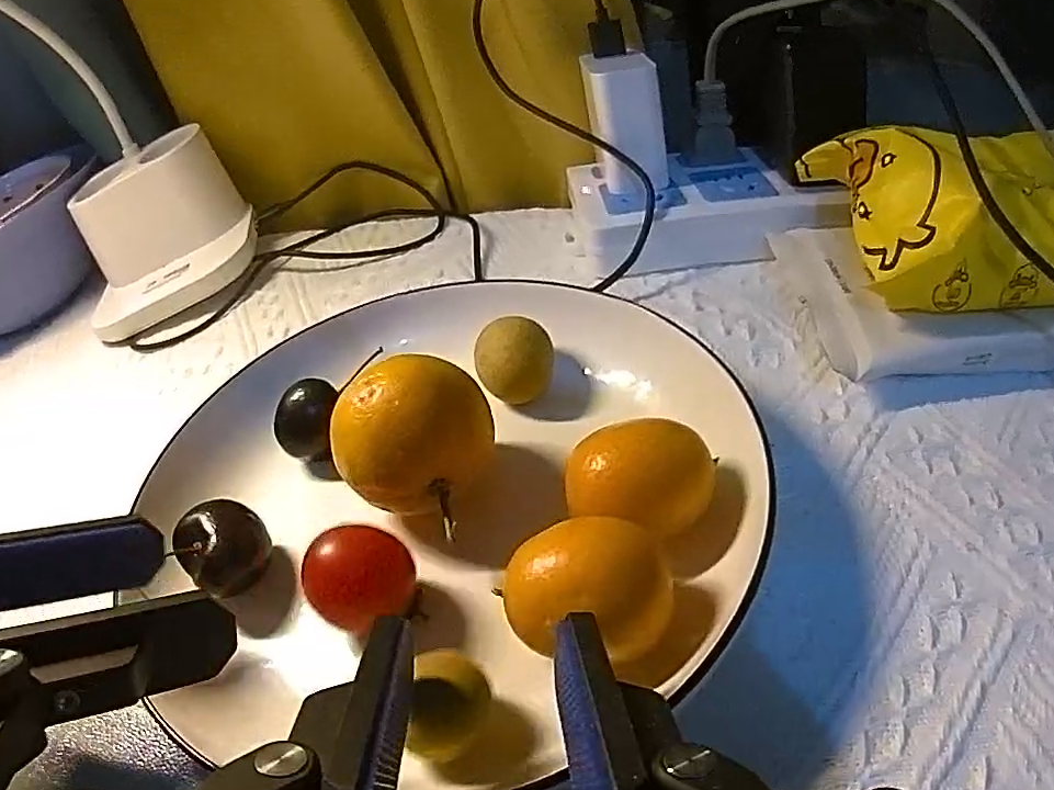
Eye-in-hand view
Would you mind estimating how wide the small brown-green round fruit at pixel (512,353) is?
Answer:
About 24 mm.
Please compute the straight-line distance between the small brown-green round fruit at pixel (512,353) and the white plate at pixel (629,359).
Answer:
About 36 mm.
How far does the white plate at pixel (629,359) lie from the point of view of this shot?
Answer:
About 204 mm.
